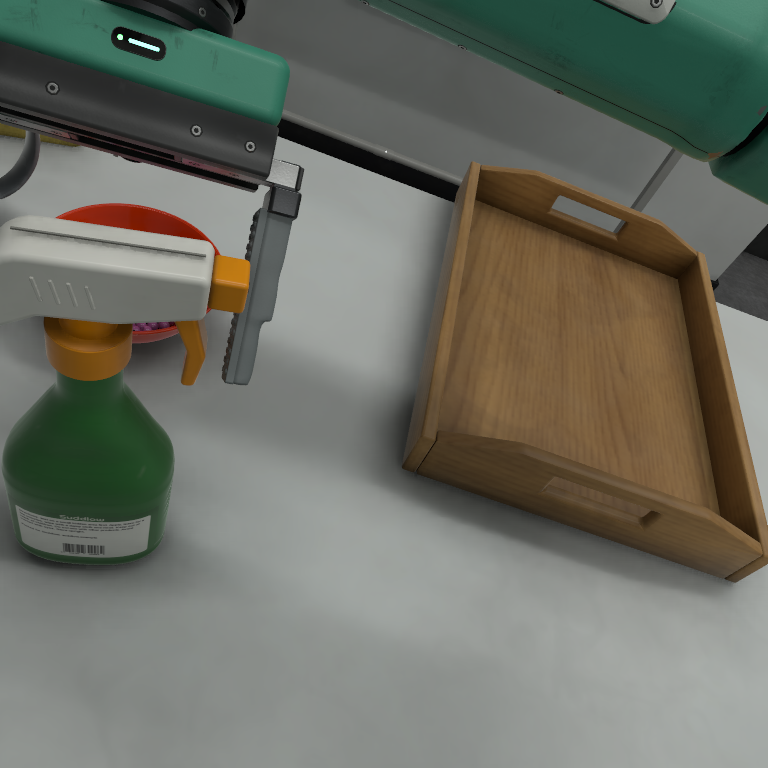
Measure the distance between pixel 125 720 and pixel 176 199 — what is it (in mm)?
429

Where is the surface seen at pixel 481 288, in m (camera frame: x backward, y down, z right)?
(-0.652, -0.091, 0.093)

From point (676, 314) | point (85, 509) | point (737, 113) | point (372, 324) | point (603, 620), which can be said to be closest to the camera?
point (737, 113)

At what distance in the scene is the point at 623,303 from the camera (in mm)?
710

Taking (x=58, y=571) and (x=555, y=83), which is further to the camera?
(x=58, y=571)

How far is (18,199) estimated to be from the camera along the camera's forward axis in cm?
55.2

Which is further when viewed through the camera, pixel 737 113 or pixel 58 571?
pixel 58 571

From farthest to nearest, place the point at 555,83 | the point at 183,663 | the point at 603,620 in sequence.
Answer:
the point at 603,620, the point at 183,663, the point at 555,83

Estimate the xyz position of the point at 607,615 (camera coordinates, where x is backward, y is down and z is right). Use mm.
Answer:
(-480, 162, 157)

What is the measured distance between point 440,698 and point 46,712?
214 mm

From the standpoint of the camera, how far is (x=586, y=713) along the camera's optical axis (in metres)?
0.430

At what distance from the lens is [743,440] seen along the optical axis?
574 mm

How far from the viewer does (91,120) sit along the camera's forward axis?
0.249 metres

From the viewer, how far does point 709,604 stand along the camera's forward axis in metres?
0.513

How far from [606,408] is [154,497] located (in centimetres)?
40.2

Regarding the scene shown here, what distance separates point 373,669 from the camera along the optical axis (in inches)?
15.99

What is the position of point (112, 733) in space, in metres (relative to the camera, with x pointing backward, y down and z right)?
(-0.346, 0.177, -0.137)

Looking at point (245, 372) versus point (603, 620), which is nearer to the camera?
point (245, 372)

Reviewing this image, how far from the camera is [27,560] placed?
1.261ft

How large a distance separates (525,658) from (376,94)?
1.788 m

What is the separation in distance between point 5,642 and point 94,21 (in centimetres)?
30.2

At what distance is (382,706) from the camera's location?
1.295 ft

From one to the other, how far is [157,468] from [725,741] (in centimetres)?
40.2
